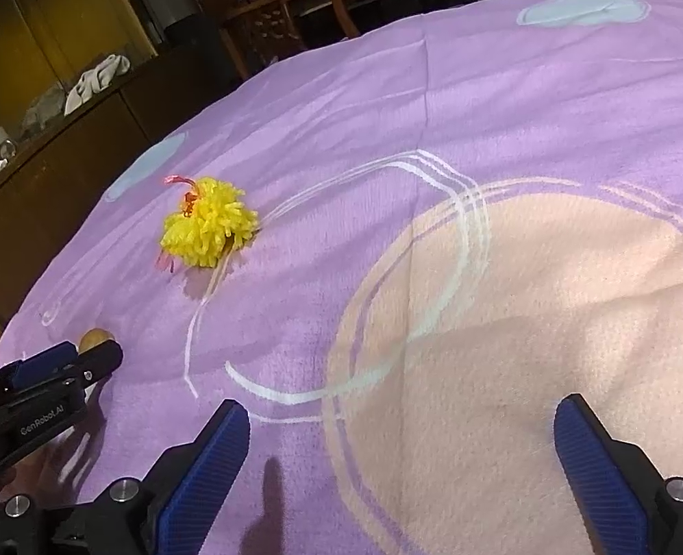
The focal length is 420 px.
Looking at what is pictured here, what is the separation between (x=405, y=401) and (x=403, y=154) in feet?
0.49

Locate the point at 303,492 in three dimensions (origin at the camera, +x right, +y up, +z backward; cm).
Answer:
(-1.4, -6.7, -12.0)

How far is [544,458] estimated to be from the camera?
0.306 ft

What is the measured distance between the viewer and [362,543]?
10.1cm

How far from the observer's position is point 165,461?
0.282ft

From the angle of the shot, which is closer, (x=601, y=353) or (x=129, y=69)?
(x=601, y=353)

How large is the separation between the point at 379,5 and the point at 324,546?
9.354 ft

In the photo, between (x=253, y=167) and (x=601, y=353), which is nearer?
(x=601, y=353)

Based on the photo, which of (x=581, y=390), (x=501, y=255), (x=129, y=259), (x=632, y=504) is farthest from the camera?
(x=129, y=259)

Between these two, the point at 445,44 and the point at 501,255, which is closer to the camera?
the point at 501,255

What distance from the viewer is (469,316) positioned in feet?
0.45

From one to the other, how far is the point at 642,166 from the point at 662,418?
0.394 ft

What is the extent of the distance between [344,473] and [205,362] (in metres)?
0.09

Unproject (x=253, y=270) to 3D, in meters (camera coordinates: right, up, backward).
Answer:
(-0.046, 0.003, -0.216)

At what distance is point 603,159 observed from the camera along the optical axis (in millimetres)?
161

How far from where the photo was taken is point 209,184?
0.23 metres

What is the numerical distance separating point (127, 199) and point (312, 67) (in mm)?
299

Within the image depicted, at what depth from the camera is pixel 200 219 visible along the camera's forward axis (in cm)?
21.2

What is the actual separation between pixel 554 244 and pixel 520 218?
2.1 cm

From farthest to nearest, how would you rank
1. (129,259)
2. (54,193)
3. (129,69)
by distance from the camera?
(129,69), (54,193), (129,259)

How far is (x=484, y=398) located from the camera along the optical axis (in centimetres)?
11.4

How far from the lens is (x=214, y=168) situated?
36.1 cm

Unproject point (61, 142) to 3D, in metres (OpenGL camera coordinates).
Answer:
(-0.529, 0.247, -0.629)
